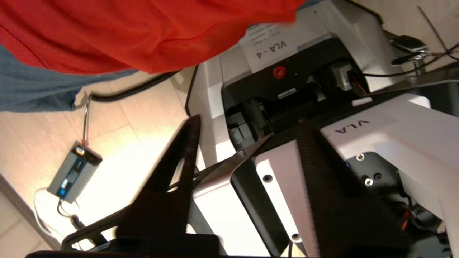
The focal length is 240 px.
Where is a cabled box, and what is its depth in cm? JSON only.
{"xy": [74, 172], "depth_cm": 88.1}
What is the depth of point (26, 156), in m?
0.897
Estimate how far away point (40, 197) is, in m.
0.949
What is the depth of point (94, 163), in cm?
88.8
